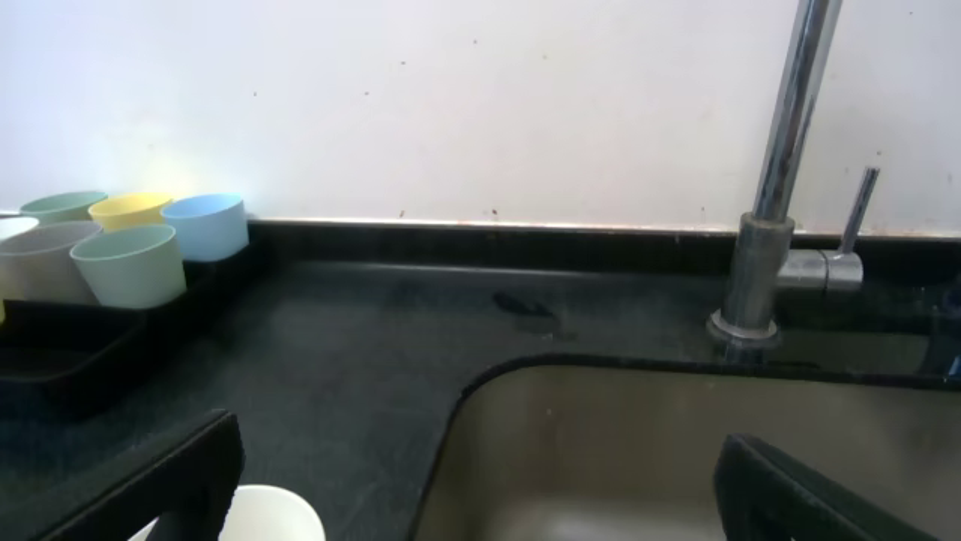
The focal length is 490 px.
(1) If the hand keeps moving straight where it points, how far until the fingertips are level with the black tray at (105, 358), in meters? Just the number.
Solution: 0.204
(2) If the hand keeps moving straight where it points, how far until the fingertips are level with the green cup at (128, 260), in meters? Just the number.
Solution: 0.274
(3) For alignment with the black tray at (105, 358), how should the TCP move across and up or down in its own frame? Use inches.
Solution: 10.6 to the left and 5.5 down
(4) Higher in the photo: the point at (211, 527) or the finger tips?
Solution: the finger tips
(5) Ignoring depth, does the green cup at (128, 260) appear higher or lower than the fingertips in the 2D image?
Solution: higher
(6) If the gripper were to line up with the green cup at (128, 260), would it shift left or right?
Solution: left
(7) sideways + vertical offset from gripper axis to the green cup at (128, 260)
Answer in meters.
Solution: 0.285 to the left and 0.098 down
